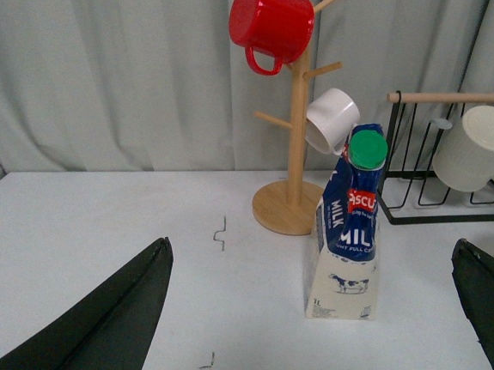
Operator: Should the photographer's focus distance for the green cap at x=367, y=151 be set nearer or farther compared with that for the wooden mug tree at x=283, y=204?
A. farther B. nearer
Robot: B.
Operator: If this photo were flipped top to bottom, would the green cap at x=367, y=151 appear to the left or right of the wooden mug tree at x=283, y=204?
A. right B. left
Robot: A.
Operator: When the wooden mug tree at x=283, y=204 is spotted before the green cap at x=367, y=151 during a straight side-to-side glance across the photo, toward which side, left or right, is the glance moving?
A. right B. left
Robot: A.
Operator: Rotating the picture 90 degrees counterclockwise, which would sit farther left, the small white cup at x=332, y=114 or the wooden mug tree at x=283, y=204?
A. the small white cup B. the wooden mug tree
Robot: A.
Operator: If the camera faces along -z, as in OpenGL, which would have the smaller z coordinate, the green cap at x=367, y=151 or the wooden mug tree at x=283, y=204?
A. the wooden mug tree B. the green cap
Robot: A.
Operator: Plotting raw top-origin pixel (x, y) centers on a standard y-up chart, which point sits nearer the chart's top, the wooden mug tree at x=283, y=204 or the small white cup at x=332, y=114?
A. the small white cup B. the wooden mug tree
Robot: B.
